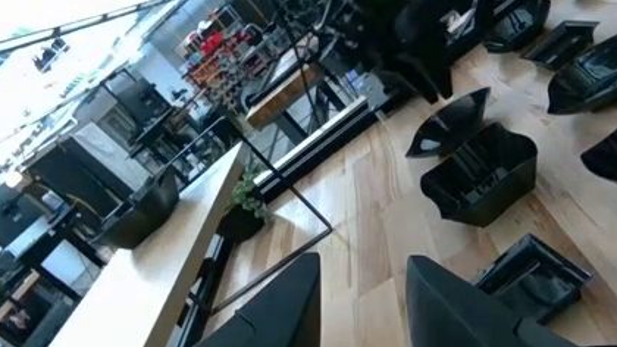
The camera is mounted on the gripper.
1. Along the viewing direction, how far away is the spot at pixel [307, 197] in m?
0.70
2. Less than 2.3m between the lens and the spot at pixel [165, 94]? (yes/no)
No.
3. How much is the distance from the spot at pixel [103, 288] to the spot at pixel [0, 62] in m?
4.49
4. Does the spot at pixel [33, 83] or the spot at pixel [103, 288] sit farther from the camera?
spot at pixel [33, 83]
